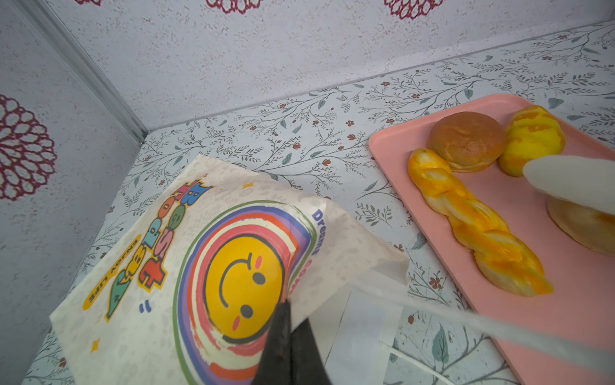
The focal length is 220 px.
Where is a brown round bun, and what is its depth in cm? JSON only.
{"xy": [466, 139], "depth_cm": 29.6}
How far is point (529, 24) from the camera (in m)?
0.49
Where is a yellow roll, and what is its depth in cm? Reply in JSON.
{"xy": [535, 135], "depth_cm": 28.7}
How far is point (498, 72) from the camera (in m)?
0.43
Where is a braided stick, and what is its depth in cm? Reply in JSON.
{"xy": [509, 263], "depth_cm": 21.9}
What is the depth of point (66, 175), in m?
0.43
